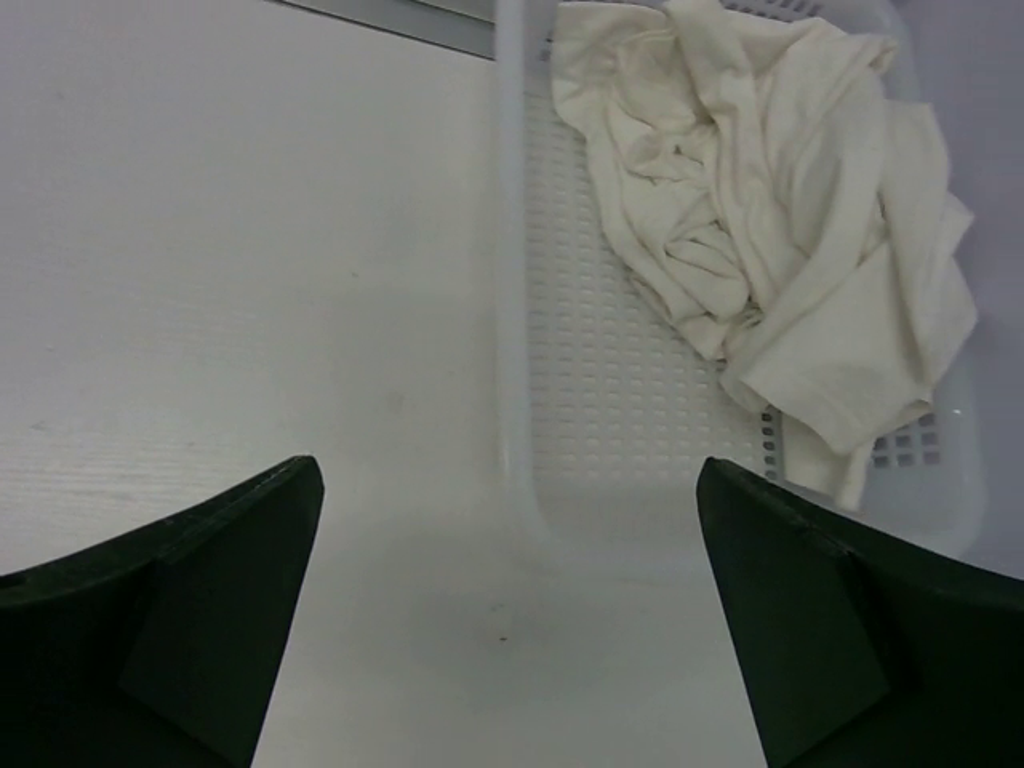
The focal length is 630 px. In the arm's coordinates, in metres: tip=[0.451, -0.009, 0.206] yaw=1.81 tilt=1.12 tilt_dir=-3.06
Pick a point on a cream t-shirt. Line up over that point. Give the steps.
Cream t-shirt: pixel (768, 208)
Going straight down, the gripper lands at: (395, 506)
Error right in the picture ≈ 0.219 m
Error up in the picture ≈ 0.184 m
Picture right, in the arm's axes = (cos(yaw), sin(yaw)) = (cos(1.81), sin(1.81)) = (-0.237, 0.972)
Picture up, in the arm's axes = (-sin(yaw), cos(yaw)) = (-0.972, -0.237)
Move = error right * picture right + error up * picture up = 0.219 * (-0.237, 0.972) + 0.184 * (-0.972, -0.237) = (-0.231, 0.169) m
Target = tip + move = (0.451, -0.009) + (-0.231, 0.169) = (0.220, 0.160) m
Length of the move = sqrt((-0.231)^2 + 0.169^2) = 0.286 m
Lined up before moving (within 0.02 m)? 0.286 >= 0.02, so no
